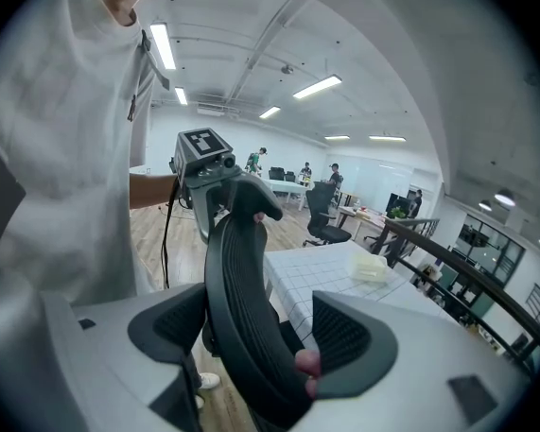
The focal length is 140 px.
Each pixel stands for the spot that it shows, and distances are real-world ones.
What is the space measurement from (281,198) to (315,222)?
3615 mm

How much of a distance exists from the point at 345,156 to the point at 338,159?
17.55 inches

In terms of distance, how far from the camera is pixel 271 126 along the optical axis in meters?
6.01

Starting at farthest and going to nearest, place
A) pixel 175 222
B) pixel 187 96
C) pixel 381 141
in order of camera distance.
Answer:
1. pixel 381 141
2. pixel 187 96
3. pixel 175 222

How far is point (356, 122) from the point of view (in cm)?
541.6

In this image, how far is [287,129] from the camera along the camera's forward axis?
6317 mm

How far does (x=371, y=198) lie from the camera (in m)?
5.77

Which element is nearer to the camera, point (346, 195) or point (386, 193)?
point (386, 193)

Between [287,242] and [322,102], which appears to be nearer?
[287,242]

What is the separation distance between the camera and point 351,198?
6.54 m

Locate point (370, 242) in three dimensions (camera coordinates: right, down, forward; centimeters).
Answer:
(278.2, 71.8, 353.1)

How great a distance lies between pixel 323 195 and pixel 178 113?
256.02 inches

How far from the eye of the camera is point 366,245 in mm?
3339

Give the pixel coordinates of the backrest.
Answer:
(238,301)

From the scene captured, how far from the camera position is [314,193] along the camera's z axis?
2.50 metres

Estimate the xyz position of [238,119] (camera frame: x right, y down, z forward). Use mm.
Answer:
(-1299, -4222, 5467)

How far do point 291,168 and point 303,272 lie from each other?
6.81 m

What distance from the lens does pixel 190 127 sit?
4926 mm
